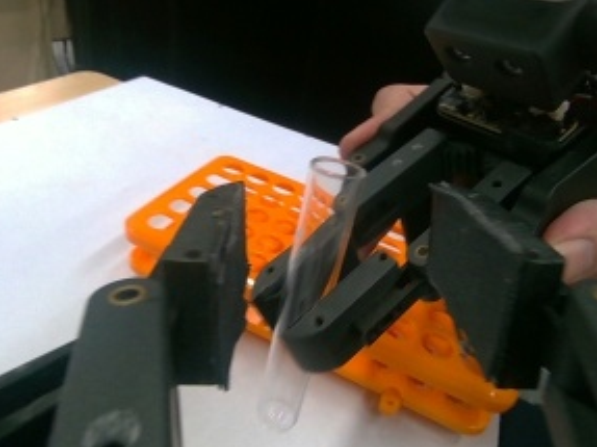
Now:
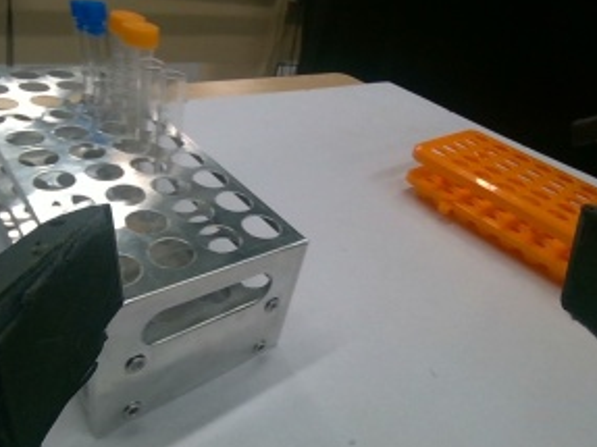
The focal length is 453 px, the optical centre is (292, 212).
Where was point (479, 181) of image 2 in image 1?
hidden
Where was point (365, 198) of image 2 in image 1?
[64, 317]
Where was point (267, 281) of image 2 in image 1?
out of view
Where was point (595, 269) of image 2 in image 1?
on the gripper
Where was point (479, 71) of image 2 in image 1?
[272, 29]
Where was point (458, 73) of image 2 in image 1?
[252, 34]
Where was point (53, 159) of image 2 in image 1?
out of view
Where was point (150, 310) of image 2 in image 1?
out of view
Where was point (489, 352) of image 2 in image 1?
out of view
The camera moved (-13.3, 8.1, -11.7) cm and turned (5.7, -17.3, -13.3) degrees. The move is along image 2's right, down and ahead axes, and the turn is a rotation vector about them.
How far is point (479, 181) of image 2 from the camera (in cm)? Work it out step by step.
Same point in image 1: hidden, so can't triangulate
Estimated depth ≈ 38.4 cm
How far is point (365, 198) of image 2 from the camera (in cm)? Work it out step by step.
Same point in image 1: (64, 317)
Lens distortion: small
With the camera's turn undone = (64, 317) rotated by (-5.7, 17.3, 13.3) degrees = (192, 316)
Disparity in x = 192 − 365 = -173 px
Pixels from centre = 192 − 292 = -100 px
Depth = (focal length × move right − pixels from centre × move ahead) / disparity = (453 × (-13.3) − (-100) × (-11.7)) / (-173) = (-6024.9 − 1170) / (-173) = -7194.9 / (-173) = 41.6 cm
